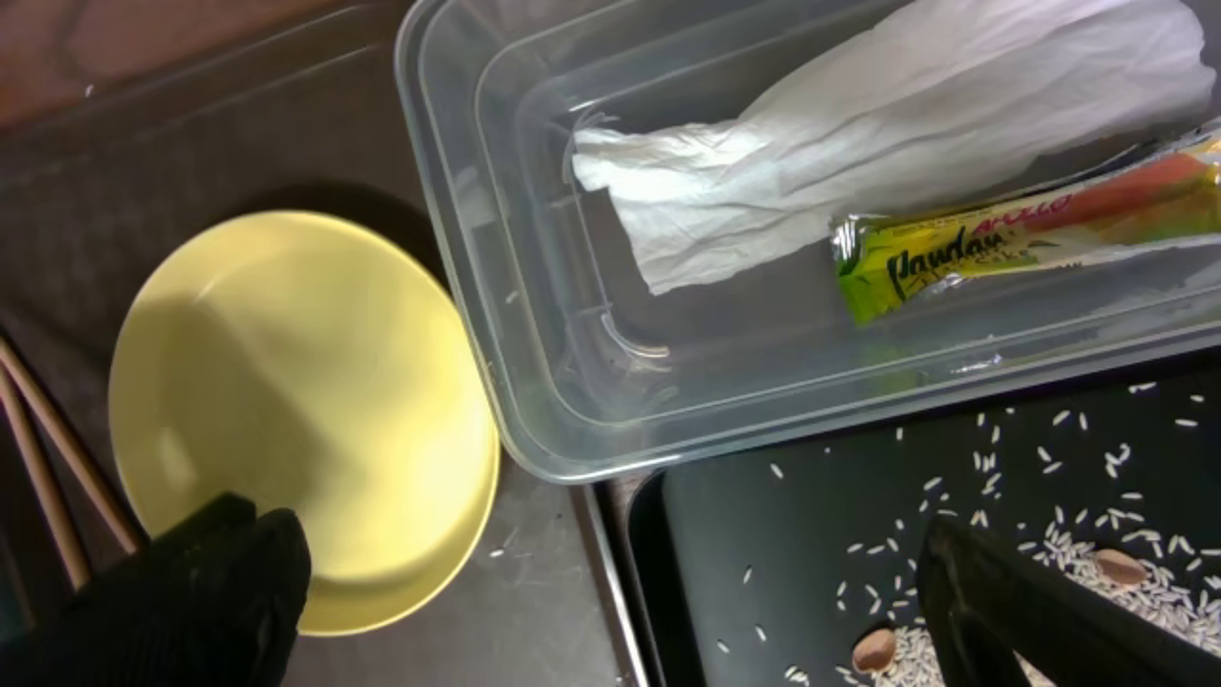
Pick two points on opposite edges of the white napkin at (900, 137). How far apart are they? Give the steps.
Physical size ~ 6.4 cm
Opposite edges: (864, 35), (926, 208)
Size in pixels = sqrt((926 - 864)**2 + (208 - 35)**2) = 184 px
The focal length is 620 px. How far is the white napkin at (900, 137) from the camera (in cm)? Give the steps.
Depth = focal length * physical size / size in pixels = 620 * 6.4 / 184 = 21.6 cm
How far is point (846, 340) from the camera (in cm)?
23.7
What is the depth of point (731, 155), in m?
0.223
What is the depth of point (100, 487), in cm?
30.6
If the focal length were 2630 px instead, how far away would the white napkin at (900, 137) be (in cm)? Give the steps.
Depth = focal length * physical size / size in pixels = 2630 * 6.4 / 184 = 91.5 cm
